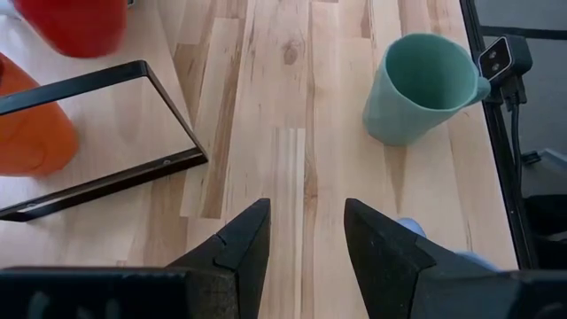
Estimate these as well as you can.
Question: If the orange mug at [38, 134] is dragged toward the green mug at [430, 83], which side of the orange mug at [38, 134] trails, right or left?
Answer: left

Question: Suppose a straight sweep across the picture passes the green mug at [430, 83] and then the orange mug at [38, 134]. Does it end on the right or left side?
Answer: left

